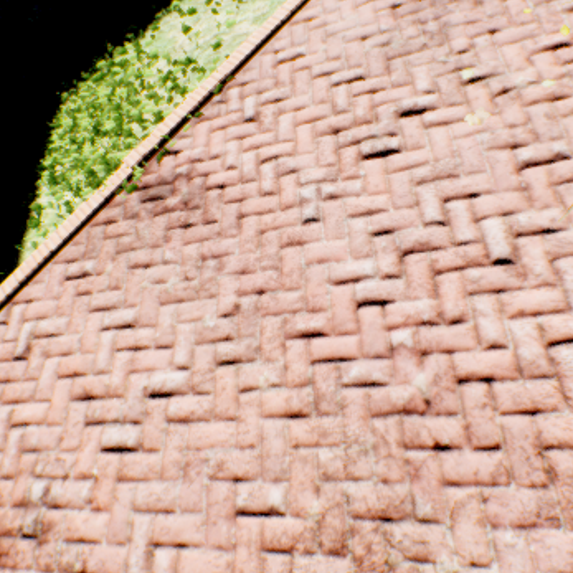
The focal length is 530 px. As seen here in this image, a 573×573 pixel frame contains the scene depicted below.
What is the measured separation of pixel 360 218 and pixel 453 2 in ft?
7.10

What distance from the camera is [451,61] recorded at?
383 centimetres

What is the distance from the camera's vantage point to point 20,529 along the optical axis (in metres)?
3.65

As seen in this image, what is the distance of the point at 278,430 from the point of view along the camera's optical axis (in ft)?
10.5

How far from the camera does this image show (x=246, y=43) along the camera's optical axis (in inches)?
192

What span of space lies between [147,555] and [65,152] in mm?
3766

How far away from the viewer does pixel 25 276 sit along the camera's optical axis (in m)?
4.65

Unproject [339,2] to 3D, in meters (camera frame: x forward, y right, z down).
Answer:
(4.70, 0.51, -2.71)

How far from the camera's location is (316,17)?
4.74 metres

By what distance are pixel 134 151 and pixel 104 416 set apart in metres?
2.37

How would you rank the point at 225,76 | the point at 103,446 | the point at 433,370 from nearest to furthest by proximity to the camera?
the point at 433,370, the point at 103,446, the point at 225,76

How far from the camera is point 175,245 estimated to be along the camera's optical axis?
4.18 meters

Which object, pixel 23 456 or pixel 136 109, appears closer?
pixel 23 456

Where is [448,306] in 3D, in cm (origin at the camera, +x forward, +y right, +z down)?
(306, 94, 10)

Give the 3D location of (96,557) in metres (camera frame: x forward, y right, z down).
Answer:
(3.34, -1.09, 1.53)

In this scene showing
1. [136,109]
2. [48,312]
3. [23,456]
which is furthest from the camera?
[136,109]

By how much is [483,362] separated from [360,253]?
40.5 inches

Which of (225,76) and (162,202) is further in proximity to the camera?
(225,76)

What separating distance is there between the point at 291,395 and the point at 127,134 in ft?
10.4

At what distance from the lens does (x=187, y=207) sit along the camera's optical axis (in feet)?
14.2

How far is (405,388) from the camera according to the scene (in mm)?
2978

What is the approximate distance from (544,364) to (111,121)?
14.5 feet

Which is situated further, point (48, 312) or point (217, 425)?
point (48, 312)
